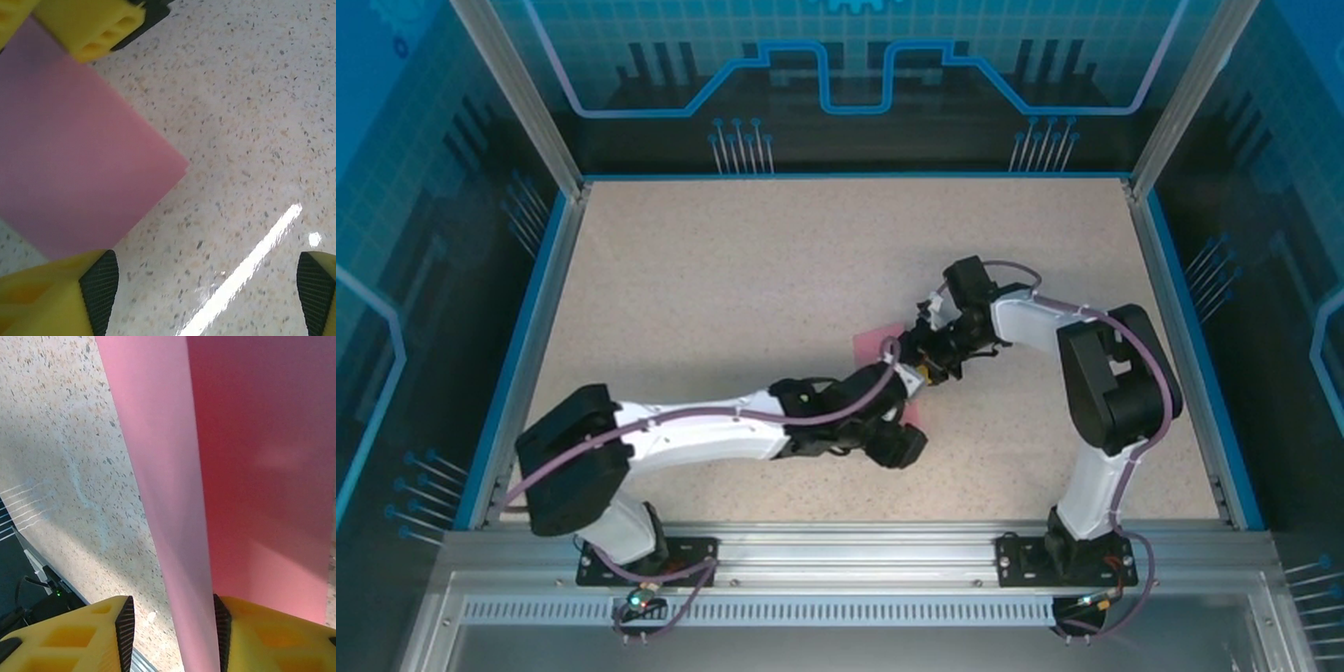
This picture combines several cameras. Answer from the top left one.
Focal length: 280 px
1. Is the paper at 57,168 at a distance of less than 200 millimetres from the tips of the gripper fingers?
Yes.
